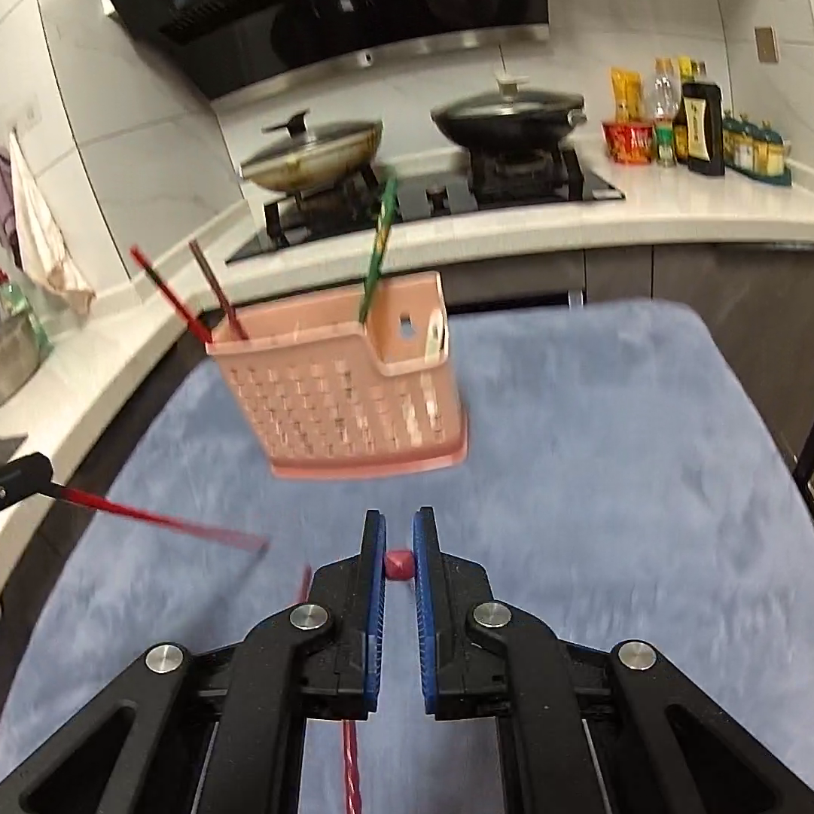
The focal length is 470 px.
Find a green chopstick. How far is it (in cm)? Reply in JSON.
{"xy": [379, 242], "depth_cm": 33.1}
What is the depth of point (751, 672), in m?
0.192
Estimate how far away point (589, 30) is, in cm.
81.2
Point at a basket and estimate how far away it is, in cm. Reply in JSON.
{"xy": [337, 398], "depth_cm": 35.6}
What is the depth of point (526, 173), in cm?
83.3
